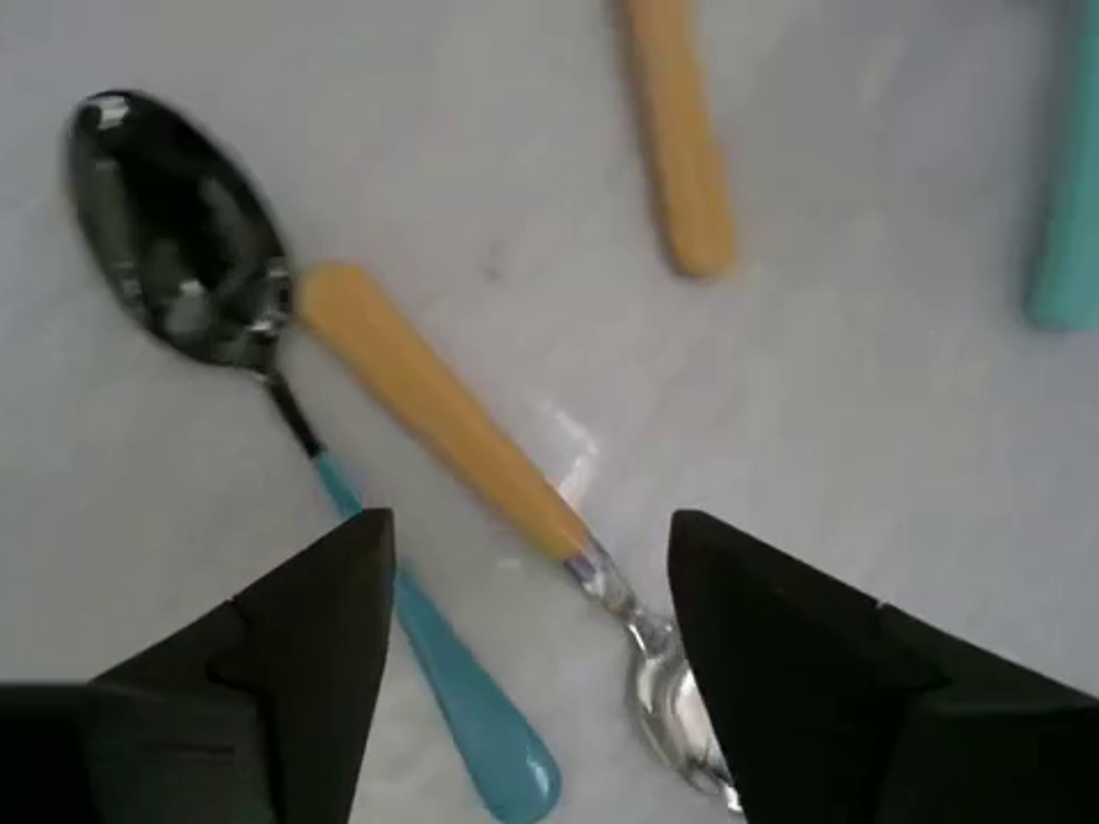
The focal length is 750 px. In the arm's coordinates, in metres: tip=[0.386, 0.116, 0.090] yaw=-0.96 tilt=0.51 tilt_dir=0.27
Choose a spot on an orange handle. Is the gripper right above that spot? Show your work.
Orange handle: pixel (443, 436)
Spot straight below the gripper: (442, 525)
Offset right in the picture ≈ -0.001 m
Offset up in the picture ≈ 0.023 m
Picture right, in the arm's axes = (cos(yaw), sin(yaw)) = (cos(-0.96), sin(-0.96)) = (0.574, -0.819)
Picture up, in the arm's axes = (-sin(yaw), cos(yaw)) = (0.819, 0.574)
Move = offset right * picture right + offset up * picture up = -0.001 * (0.574, -0.819) + 0.023 * (0.819, 0.574) = (0.018, 0.014) m
Target = tip + move = (0.386, 0.116) + (0.018, 0.014) = (0.404, 0.130) m
Distance to move = sqrt(0.018^2 + 0.014^2) = 0.023 m
Lined up (within 0.02 m)? 0.023 >= 0.02, so no
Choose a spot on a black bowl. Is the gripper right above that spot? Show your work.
Black bowl: pixel (179, 230)
Spot straight below the gripper: (442, 525)
Offset right in the picture ≈ -0.064 m
Offset up in the picture ≈ 0.067 m
Picture right, in the arm's axes = (cos(yaw), sin(yaw)) = (cos(-0.96), sin(-0.96)) = (0.574, -0.819)
Picture up, in the arm's axes = (-sin(yaw), cos(yaw)) = (0.819, 0.574)
Move = offset right * picture right + offset up * picture up = -0.064 * (0.574, -0.819) + 0.067 * (0.819, 0.574) = (0.018, 0.091) m
Target = tip + move = (0.386, 0.116) + (0.018, 0.091) = (0.404, 0.207) m
Distance to move = sqrt(0.018^2 + 0.091^2) = 0.093 m
Lined up (within 0.02 m)? 0.093 >= 0.02, so no
